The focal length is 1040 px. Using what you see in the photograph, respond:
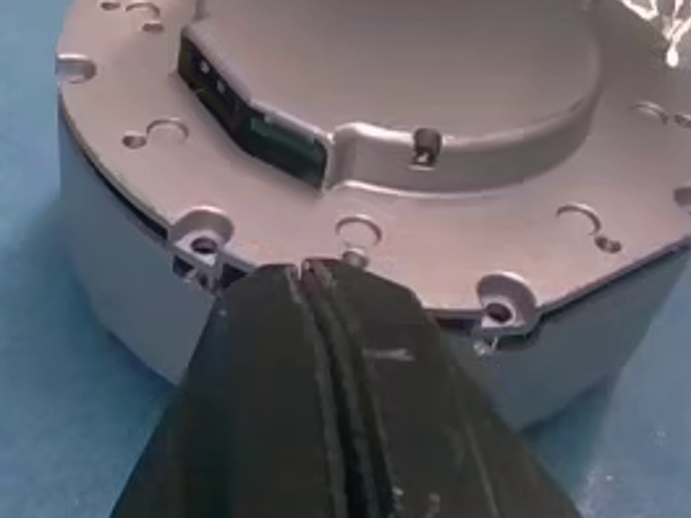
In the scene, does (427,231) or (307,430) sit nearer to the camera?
(307,430)

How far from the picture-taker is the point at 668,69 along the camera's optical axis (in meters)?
0.154

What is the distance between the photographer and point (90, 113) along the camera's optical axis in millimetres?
127

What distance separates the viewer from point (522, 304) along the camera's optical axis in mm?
118

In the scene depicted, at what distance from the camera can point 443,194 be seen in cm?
12.6

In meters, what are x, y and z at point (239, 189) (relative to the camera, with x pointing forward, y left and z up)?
(0.120, 0.012, 0.008)

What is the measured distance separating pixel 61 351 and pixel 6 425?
1.5 centimetres

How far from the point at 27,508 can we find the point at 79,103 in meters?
0.054

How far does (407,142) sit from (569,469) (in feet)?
0.185

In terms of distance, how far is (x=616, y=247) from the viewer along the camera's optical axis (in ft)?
0.412

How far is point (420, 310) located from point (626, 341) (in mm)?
67

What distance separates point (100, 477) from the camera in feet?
0.448

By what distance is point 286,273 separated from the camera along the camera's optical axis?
0.308 ft

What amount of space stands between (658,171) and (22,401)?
0.300 ft

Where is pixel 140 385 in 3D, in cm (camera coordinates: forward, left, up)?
(14.9, 3.0, -1.9)

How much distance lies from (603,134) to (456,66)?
0.022m

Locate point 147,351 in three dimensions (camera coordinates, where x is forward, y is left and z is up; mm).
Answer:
(136, 26, -13)

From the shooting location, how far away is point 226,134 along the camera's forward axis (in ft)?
0.421

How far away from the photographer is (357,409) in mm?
73

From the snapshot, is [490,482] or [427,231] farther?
[427,231]
